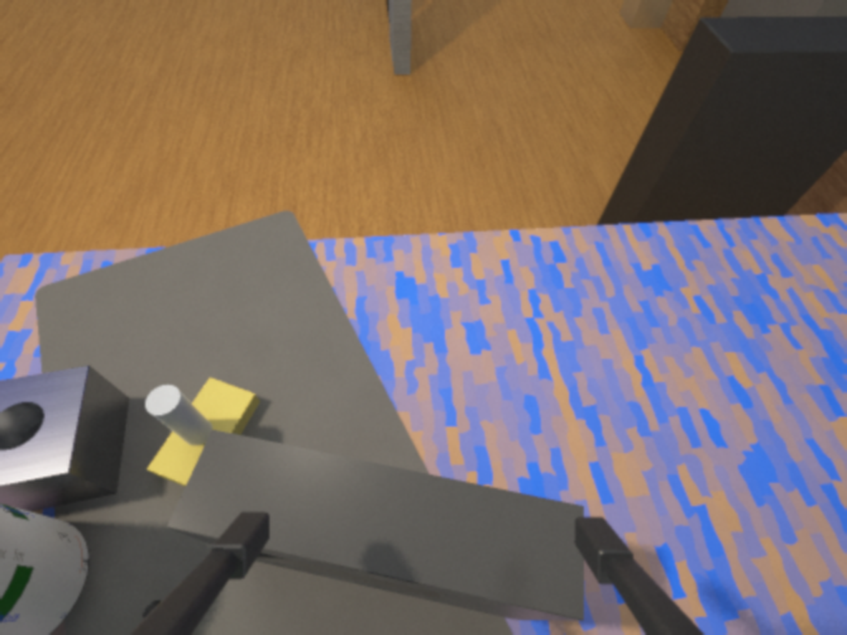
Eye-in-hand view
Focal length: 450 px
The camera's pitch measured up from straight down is 34 degrees.
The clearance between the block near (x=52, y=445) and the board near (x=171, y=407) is 0.022 meters.
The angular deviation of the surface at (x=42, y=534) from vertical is 0 degrees.
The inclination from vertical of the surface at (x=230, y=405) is 90 degrees.
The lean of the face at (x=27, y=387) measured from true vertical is 90 degrees.
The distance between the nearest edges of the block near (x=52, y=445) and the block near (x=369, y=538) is 0.095 meters.
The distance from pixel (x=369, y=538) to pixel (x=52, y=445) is 0.199 meters.
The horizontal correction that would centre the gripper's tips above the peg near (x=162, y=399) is 0.158 meters.
